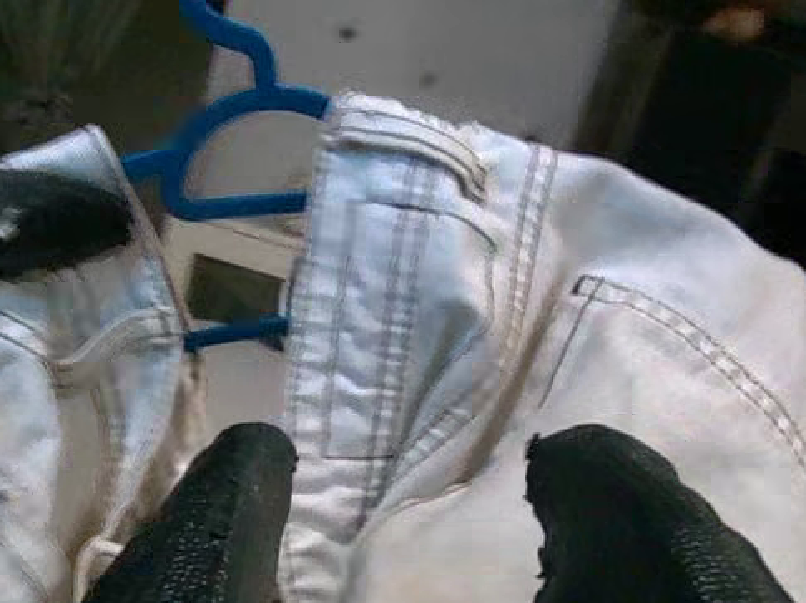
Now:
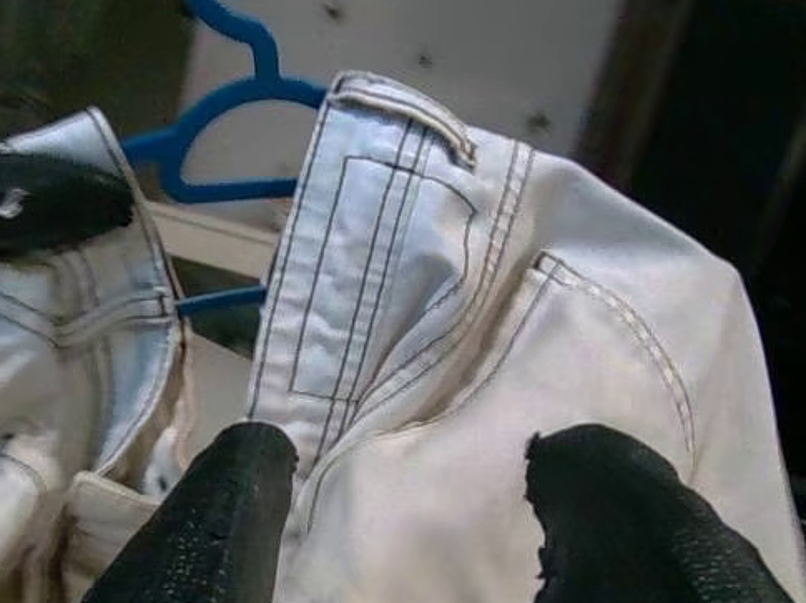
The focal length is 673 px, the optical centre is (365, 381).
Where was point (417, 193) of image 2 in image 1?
[431, 233]
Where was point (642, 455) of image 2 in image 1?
on the gripper
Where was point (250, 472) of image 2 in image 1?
on the gripper
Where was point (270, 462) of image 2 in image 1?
on the gripper
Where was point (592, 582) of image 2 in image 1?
on the gripper
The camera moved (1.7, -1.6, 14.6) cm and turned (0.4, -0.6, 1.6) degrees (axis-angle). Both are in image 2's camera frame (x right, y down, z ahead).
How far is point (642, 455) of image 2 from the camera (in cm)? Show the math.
In image 1: it moves with the camera, so can't triangulate
Estimated depth ≈ 8.5 cm
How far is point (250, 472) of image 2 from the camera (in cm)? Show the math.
In image 1: it moves with the camera, so can't triangulate
Estimated depth ≈ 8.3 cm
